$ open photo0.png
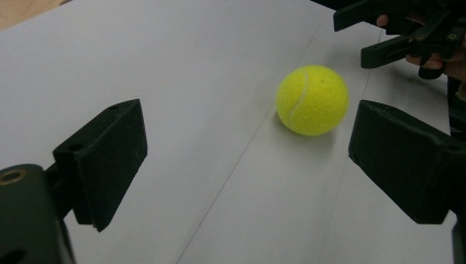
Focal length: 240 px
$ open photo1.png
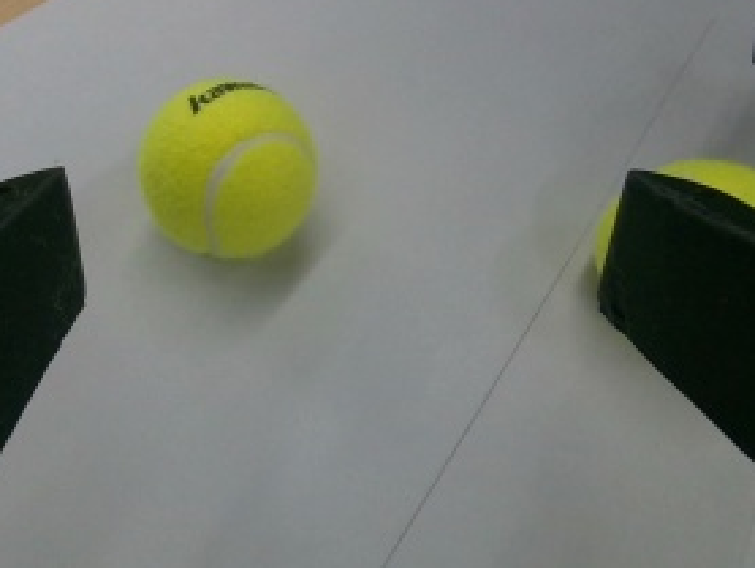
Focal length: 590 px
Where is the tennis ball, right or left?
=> Left.
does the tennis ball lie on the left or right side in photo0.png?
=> Right.
